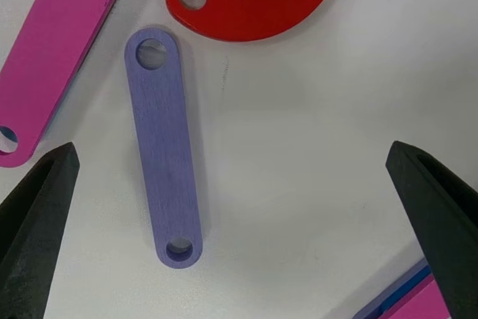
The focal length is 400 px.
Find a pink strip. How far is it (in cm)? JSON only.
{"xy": [52, 54], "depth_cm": 12.7}
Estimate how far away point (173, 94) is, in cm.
13.8
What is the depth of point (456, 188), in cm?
9.6
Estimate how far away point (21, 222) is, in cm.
9.1
